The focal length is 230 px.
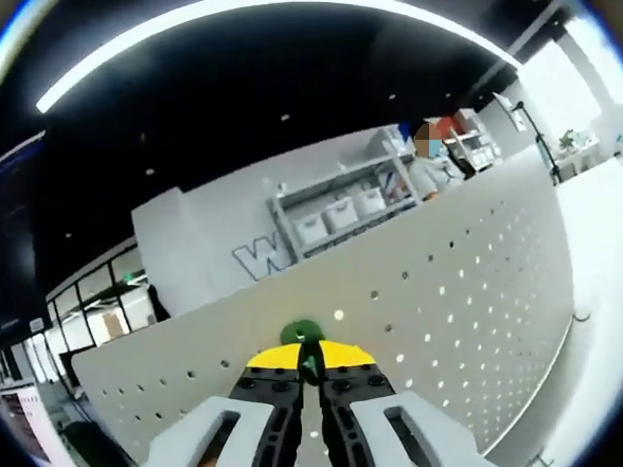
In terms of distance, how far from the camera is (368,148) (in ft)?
9.62

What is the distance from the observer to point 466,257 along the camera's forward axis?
0.15m

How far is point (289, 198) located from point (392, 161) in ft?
4.46

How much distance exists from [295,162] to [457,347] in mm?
2933

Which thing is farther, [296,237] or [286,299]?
[296,237]

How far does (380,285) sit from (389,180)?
3.14 m

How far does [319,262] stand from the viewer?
0.13m

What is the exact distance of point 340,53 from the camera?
1.74m

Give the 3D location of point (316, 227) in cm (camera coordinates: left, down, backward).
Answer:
(-4.5, -6.0, -213.3)

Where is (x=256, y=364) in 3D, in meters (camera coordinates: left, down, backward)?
(0.022, 0.053, -0.079)

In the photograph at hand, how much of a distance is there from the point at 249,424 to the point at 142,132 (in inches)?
93.09

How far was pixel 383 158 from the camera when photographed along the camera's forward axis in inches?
97.25

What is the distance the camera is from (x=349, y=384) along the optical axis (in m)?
0.06

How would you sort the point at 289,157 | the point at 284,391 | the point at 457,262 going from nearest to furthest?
the point at 284,391 < the point at 457,262 < the point at 289,157

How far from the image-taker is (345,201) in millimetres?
2138

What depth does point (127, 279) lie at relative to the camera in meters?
2.56

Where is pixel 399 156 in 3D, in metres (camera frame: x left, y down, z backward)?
(-1.099, -0.959, -2.533)

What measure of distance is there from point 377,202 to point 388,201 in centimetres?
73.0

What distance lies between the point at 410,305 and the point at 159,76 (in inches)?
80.93

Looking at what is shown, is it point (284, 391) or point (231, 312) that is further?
point (231, 312)

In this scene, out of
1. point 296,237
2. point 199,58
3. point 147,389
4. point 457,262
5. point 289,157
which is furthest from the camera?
point 289,157

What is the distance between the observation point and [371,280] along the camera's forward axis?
135mm

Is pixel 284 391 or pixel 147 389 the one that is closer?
pixel 284 391
